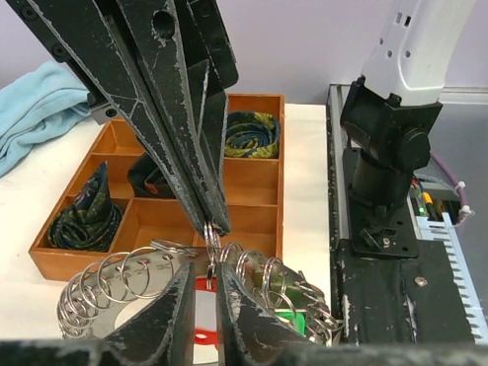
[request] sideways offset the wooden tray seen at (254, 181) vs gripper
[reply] 6.0 cm right.
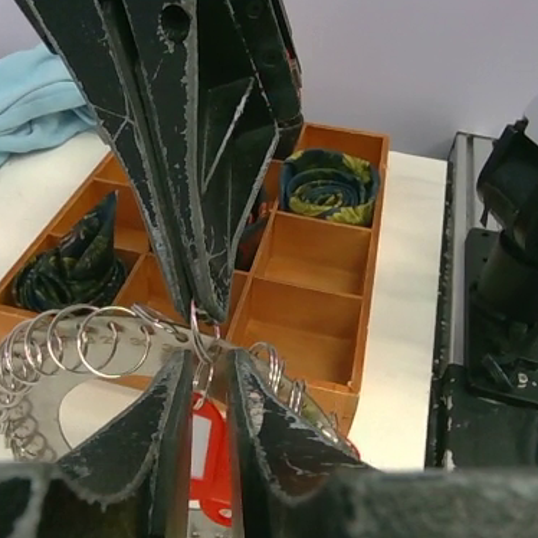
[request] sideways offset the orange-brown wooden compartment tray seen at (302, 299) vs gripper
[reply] 6.6 cm right.
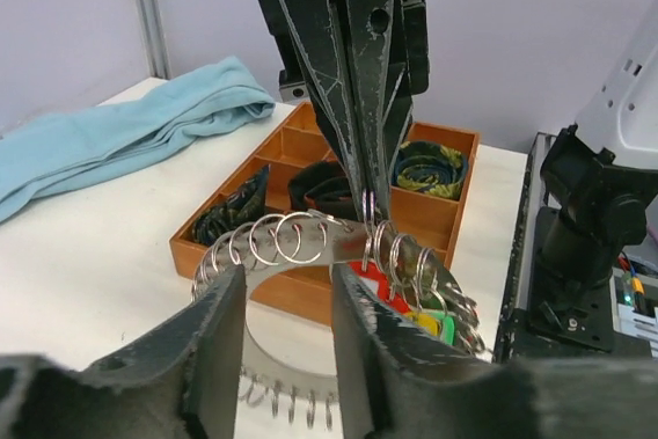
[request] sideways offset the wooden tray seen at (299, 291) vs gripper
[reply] 0.8 cm right.
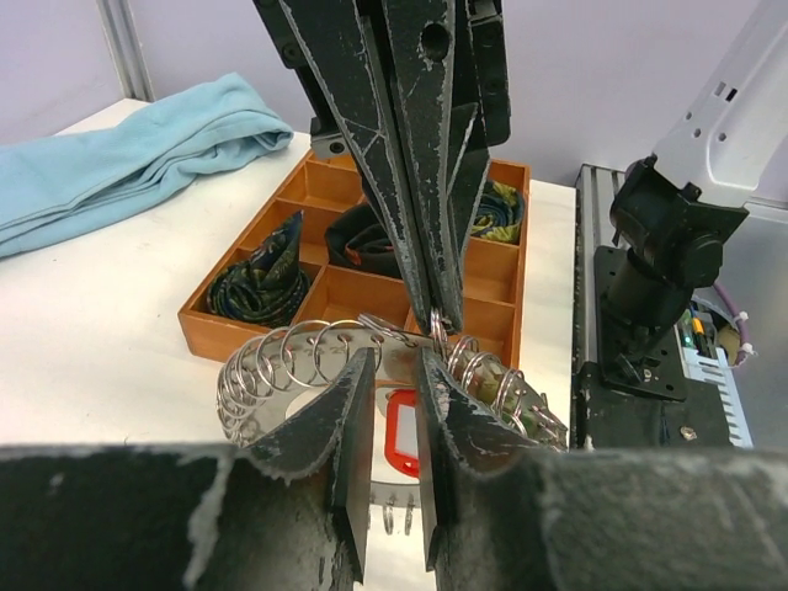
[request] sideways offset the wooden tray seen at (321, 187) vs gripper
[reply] 8.7 cm left.
